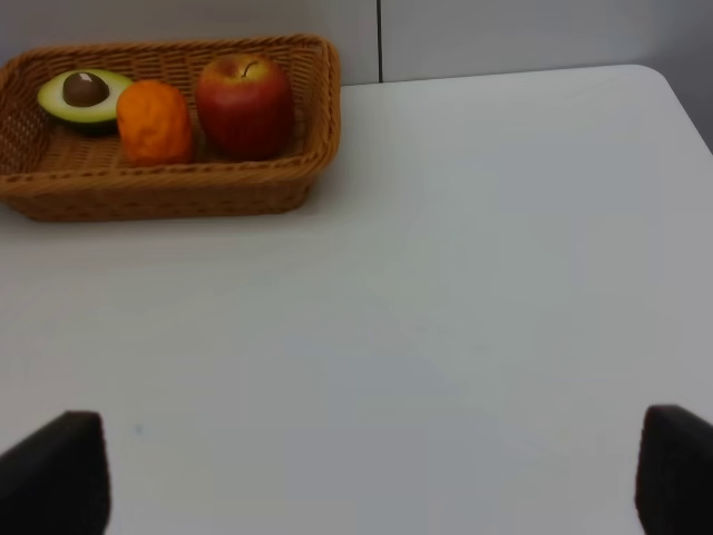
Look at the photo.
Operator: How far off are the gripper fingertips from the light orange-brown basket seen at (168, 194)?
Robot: approx. 0.433 m
